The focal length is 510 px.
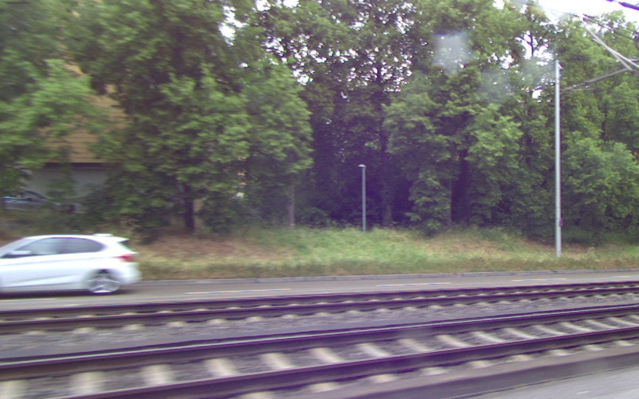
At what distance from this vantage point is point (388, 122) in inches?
1026

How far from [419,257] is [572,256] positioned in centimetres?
953

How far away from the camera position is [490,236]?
90.5 ft

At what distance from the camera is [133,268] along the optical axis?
14.3m

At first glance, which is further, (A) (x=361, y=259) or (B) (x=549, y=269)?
(B) (x=549, y=269)

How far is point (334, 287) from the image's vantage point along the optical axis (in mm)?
14346

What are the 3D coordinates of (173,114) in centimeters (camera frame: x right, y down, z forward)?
(-539, -303, 1998)

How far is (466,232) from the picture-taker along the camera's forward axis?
2725cm

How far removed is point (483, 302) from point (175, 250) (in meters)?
11.1

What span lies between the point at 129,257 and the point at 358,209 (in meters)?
21.4

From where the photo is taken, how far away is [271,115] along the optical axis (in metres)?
21.0

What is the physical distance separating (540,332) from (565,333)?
3.59 ft

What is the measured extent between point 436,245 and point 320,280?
919 centimetres

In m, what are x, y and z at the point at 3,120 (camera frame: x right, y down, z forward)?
(-9.52, -2.27, 16.82)

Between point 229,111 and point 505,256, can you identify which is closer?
point 229,111

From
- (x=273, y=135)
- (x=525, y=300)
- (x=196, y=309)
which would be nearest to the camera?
(x=196, y=309)

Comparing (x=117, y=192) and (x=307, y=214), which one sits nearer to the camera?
(x=117, y=192)

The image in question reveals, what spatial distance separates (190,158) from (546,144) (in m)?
20.7

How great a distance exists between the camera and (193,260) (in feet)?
60.5

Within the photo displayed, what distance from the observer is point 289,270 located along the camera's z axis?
19.2 m

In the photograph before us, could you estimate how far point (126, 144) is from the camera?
20066 mm

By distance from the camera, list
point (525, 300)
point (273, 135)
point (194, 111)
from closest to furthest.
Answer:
point (525, 300)
point (194, 111)
point (273, 135)

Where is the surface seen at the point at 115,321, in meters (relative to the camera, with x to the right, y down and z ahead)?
(-3.24, 1.89, 8.45)
